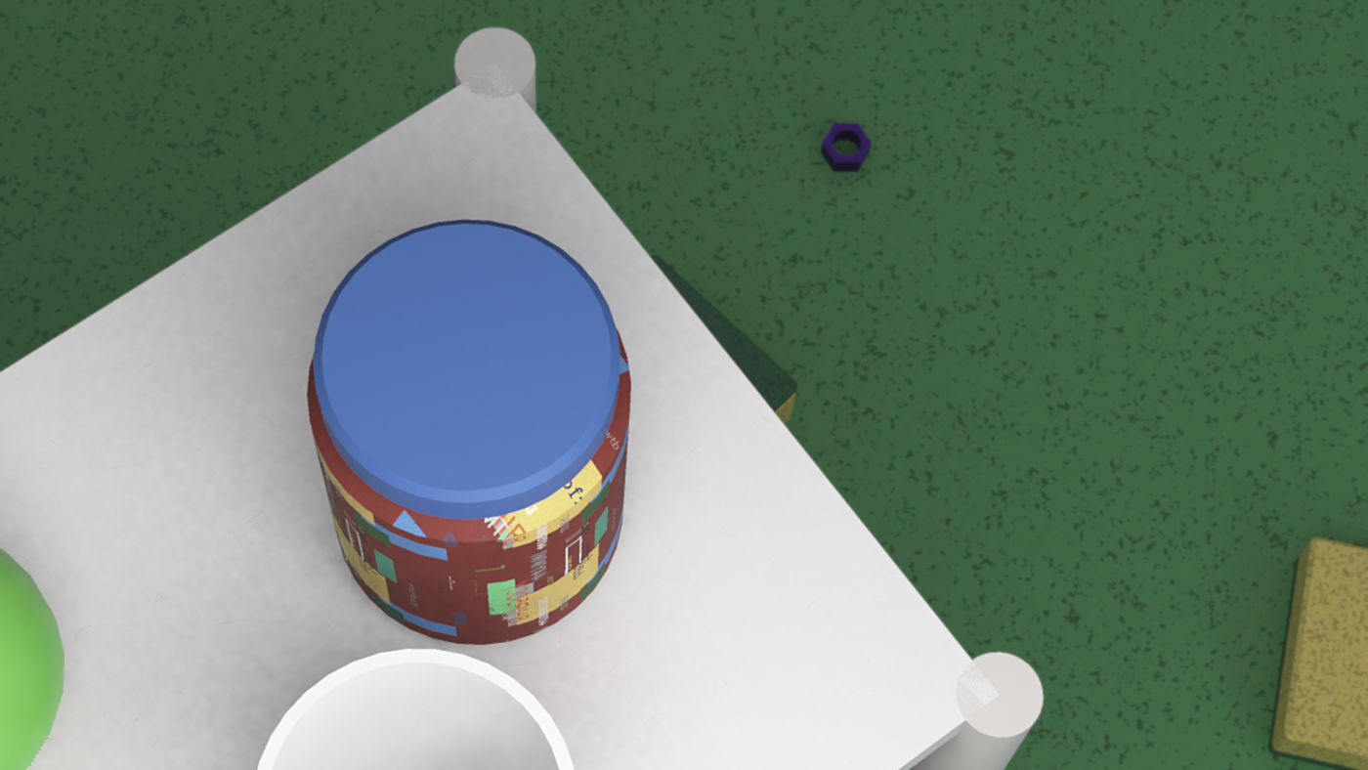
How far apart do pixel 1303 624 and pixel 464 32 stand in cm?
45.3

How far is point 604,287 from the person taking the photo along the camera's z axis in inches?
27.83

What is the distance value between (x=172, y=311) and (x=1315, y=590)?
582mm

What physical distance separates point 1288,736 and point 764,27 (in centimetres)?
39.5

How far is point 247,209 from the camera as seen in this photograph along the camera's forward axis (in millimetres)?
1191

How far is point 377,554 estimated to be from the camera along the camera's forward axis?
2.031 feet

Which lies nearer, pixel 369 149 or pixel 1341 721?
pixel 369 149

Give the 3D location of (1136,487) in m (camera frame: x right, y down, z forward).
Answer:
(0.194, 0.044, 1.161)

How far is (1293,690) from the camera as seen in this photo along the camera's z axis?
110.1 cm

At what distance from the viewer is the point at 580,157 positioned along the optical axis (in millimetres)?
1207

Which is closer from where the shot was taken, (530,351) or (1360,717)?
(530,351)

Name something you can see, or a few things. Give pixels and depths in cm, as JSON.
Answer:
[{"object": "jar", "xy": [472, 429], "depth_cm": 57.8}]

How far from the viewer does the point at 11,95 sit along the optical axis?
1206 millimetres

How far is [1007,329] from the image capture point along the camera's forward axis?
118.5 cm

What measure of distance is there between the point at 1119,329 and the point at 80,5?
0.488 m

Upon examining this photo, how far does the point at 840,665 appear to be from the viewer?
2.205ft

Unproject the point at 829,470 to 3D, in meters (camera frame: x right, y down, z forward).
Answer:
(0.062, 0.037, 1.158)

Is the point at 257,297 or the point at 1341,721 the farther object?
the point at 1341,721
